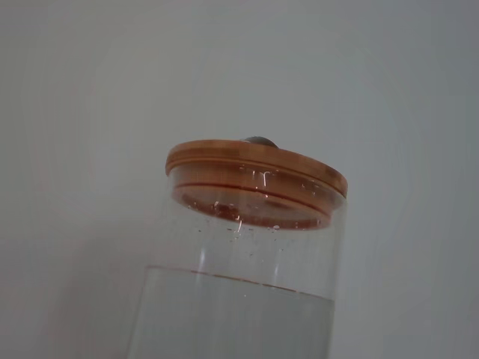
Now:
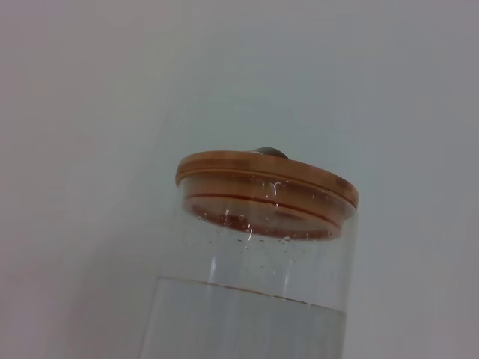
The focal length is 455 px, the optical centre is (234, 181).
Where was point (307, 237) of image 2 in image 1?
[296, 226]
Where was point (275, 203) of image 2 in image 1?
[265, 192]
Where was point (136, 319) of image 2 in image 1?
[126, 308]
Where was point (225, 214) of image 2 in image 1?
[215, 203]
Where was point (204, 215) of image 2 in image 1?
[194, 205]
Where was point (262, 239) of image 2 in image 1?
[251, 228]
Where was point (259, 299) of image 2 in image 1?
[248, 287]
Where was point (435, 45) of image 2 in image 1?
[424, 36]
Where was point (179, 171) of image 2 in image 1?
[170, 160]
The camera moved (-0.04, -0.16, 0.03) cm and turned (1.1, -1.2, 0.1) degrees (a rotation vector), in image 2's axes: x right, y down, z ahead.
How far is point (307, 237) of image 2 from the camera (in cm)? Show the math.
In image 1: (296, 226)
Lens distortion: small
Without the rotation = (296, 226) rotated by (-1.1, 1.2, -0.1) degrees = (306, 235)
Shift in y = 235 − 237 = -2 px, too small to triangulate
Estimated depth ≈ 37.5 cm
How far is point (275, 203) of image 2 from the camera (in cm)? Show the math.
In image 1: (265, 192)
Lens distortion: small
Without the rotation = (265, 192) rotated by (-1.1, 1.2, -0.1) degrees = (275, 201)
Shift in y = 201 − 203 = -2 px, too small to triangulate
Estimated depth ≈ 32.9 cm
